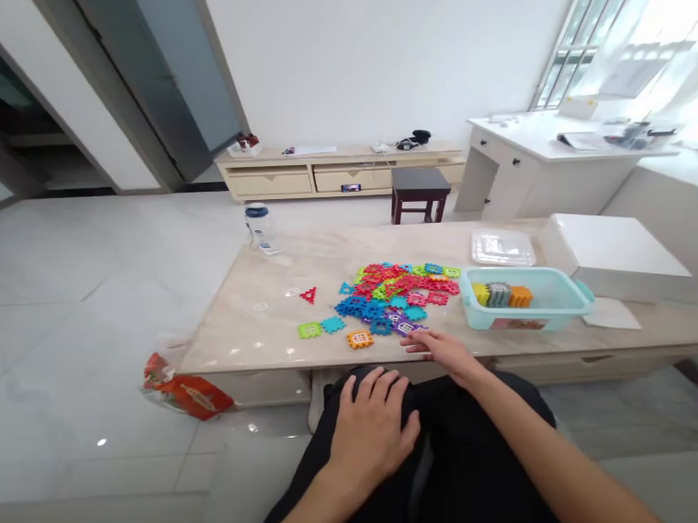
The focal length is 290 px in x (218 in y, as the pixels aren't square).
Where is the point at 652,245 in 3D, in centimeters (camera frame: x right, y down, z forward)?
(79.8, -5.6, 72.5)

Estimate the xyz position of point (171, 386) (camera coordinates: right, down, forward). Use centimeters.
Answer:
(-48.1, 44.8, 79.9)

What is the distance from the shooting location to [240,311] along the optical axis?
30.60 inches

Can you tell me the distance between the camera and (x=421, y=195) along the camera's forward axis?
58.16 inches

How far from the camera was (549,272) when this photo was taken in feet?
2.290

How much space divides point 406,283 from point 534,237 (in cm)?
52.4

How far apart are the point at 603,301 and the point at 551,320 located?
0.656 ft

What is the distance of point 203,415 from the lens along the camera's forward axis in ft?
3.028

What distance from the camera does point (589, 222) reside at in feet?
2.710

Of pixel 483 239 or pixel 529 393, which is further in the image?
pixel 483 239

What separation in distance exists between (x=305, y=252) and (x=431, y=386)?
65.9 cm

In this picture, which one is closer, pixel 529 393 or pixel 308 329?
pixel 529 393

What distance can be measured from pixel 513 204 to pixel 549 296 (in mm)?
730

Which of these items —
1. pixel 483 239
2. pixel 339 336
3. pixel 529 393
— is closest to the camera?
pixel 529 393

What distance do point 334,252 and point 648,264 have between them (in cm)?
84.5

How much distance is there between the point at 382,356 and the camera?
2.053ft

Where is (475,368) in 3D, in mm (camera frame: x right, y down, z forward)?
(190, 213, 420)

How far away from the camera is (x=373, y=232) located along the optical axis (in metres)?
1.112

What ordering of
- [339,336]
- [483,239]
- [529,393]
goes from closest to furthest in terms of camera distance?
[529,393], [339,336], [483,239]

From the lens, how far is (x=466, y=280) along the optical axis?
664mm

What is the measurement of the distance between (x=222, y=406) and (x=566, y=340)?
1014 mm

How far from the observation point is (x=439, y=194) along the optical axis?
57.67 inches

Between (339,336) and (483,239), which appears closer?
(339,336)
